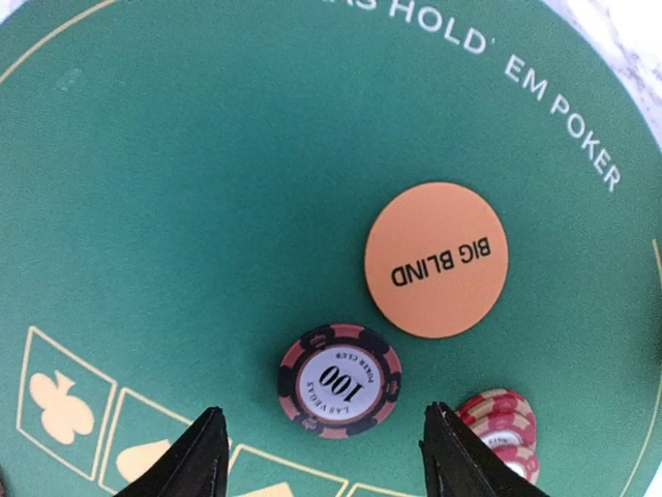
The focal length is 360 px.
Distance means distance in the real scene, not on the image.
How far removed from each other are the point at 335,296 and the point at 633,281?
137mm

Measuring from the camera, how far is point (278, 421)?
10.9 centimetres

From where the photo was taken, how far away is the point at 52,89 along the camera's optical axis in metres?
0.10

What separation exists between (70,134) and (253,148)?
0.07 m

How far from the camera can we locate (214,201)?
106 mm

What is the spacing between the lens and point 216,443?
8.5cm

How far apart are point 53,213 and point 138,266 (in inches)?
1.61

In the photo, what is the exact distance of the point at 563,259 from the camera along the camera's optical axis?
0.11 metres

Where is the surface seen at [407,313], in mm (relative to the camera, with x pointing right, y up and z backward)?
(26, -21, -108)

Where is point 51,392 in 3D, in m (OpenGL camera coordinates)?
(-0.106, -0.057, -0.103)

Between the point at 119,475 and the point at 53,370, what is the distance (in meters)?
0.05

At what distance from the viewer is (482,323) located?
113 millimetres

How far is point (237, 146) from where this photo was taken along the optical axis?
10.6 cm

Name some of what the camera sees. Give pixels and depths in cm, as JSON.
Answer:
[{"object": "chip", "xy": [339, 380], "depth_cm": 10.7}, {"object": "orange disc", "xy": [437, 259], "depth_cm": 10.8}]

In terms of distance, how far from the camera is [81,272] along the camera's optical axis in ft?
0.34
